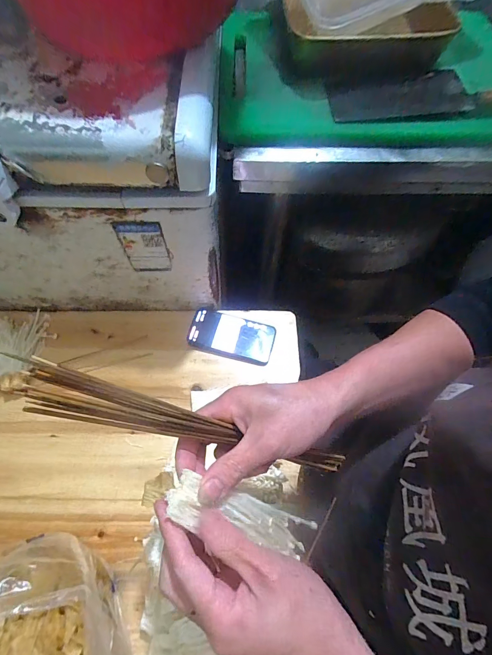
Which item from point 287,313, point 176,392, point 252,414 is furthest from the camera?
point 287,313

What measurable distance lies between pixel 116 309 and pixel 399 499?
1.879 feet

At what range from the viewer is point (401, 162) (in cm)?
47.9

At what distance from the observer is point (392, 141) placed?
480 mm

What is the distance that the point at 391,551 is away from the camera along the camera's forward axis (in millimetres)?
268

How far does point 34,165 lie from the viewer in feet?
1.193

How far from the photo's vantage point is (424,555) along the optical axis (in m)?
0.254

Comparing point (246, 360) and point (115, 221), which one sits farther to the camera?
point (246, 360)

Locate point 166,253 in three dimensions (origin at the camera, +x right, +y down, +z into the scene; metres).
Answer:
(-0.124, -0.112, 0.506)

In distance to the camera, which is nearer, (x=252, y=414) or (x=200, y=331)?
(x=252, y=414)

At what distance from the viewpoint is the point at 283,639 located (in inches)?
8.12

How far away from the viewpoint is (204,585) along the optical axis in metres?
0.221

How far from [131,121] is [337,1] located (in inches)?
15.13

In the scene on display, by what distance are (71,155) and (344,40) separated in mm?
384

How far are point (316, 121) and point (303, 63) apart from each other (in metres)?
0.079

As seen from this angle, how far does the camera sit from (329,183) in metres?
0.522

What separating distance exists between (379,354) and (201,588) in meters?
0.243

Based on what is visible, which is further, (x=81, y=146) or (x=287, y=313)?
(x=287, y=313)

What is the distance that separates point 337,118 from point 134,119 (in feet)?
0.911

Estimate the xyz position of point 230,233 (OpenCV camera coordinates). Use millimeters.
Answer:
(-34, -187, 672)

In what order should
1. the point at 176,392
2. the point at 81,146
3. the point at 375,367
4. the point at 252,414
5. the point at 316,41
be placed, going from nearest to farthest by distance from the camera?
the point at 252,414 < the point at 375,367 < the point at 81,146 < the point at 316,41 < the point at 176,392

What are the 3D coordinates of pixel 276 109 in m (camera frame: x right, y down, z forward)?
(0.043, -0.317, 0.495)

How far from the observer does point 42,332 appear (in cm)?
62.8
